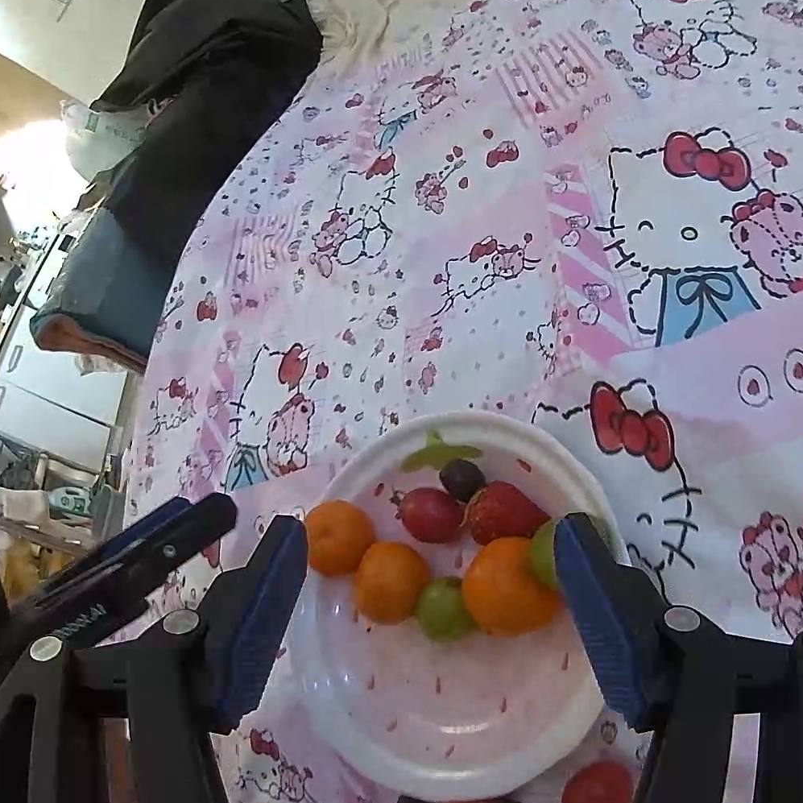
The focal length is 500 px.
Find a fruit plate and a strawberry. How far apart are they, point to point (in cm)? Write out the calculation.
Fruit plate: pixel (473, 718), depth ≈ 20.7 cm
Strawberry: pixel (499, 510), depth ≈ 22.0 cm
Offset across the image ≈ 10.7 cm
Depth offset = 22.0 − 20.7 = 1.3 cm
Straight-line distance = √(offset across the image² + depth offset²) = √(10.7² + 1.3²) = 10.8 cm
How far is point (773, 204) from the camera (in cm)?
18.5
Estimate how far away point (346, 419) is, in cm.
32.0
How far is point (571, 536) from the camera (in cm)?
10.2
